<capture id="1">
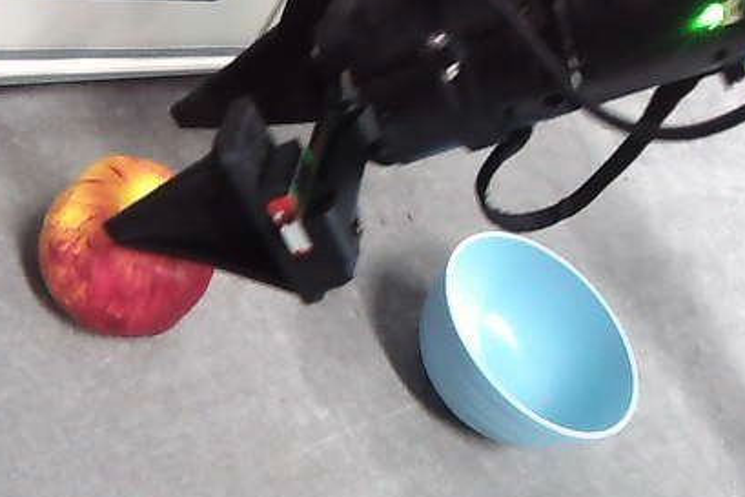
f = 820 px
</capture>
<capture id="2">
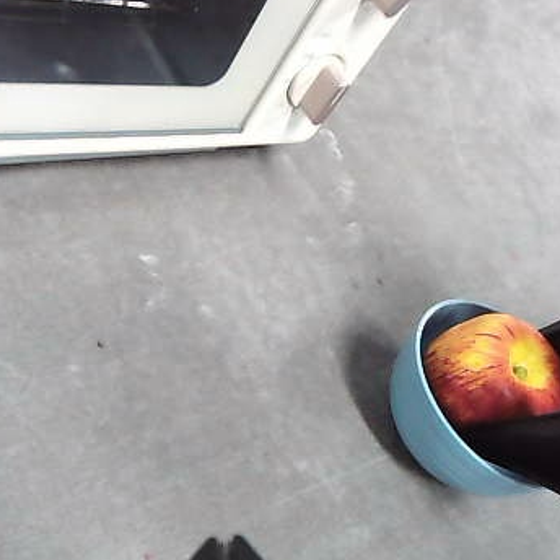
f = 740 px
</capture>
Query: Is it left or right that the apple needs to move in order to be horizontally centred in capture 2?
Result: left
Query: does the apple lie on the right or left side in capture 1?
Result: left
